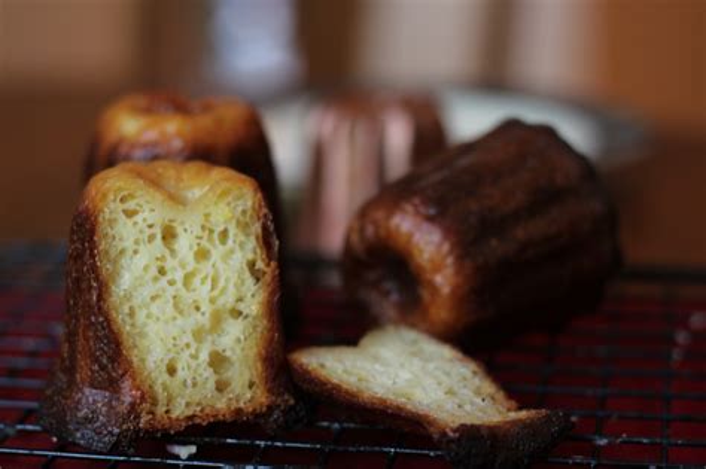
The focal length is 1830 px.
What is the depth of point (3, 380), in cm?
37.3
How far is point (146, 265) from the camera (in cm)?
33.2
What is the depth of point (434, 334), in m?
0.374
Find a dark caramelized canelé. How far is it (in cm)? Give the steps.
Location: (484, 237)
Edges: (344, 273), (609, 204)
Apparent size = sqrt((609 - 344)**2 + (273 - 204)**2) = 274 px
Real size ~ 5.7 cm
Distance from the camera = focal length * real size / apparent size = 1830 * 5.7 / 274 = 38.1 cm
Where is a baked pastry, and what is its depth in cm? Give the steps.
Location: (169, 307)
Edges: (127, 447), (198, 164)
Apparent size = sqrt((198 - 127)**2 + (447 - 164)**2) = 292 px
Real size ~ 5.3 cm
Distance from the camera = focal length * real size / apparent size = 1830 * 5.3 / 292 = 33.2 cm
